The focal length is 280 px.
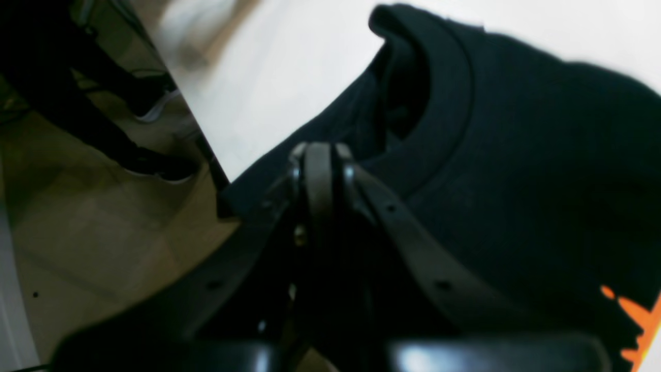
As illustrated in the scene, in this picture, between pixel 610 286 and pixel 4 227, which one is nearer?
pixel 610 286

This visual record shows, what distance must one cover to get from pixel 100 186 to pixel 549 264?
1.68m

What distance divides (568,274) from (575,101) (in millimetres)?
105

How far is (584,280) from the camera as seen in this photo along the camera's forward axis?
15.8 cm

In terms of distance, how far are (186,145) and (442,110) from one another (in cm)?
136.0

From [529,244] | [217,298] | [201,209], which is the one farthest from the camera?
[201,209]

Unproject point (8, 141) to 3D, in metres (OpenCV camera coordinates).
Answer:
(-1.736, -0.243, 1.487)

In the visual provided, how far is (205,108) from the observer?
250mm

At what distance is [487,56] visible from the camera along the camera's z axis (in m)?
0.20

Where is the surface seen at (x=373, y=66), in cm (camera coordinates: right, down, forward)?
(3.4, -9.6, 22.5)

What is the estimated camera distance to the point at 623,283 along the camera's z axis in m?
0.15

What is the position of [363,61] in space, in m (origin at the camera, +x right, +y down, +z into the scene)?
(0.027, -0.103, 0.235)

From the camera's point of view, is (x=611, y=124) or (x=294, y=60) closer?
(x=611, y=124)

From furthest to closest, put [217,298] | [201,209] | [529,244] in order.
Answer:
[201,209] > [529,244] > [217,298]

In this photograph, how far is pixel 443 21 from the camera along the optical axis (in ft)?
0.73

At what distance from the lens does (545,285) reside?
0.501 ft

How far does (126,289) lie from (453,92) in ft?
4.66

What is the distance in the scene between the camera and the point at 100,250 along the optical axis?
1.22 metres

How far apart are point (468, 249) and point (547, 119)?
0.10 m

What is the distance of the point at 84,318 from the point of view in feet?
3.76

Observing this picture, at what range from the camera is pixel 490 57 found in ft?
0.66

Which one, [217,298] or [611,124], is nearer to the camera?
[217,298]

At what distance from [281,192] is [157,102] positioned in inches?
63.24
